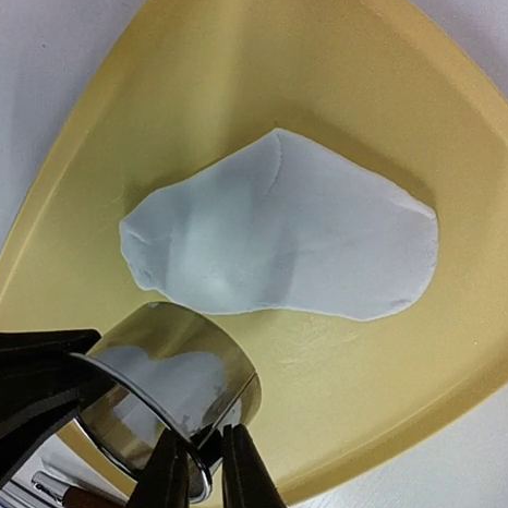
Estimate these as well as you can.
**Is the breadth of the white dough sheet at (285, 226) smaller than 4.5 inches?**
yes

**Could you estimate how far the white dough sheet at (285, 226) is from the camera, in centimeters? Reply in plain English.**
The camera is separated from the white dough sheet at (285, 226) by 14.7 centimeters.

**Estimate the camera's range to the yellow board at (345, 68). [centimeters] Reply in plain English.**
The range from the camera to the yellow board at (345, 68) is 12.4 centimeters.

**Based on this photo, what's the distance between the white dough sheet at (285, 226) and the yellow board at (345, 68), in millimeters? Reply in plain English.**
The yellow board at (345, 68) lies at a distance from the white dough sheet at (285, 226) of about 67 millimeters.

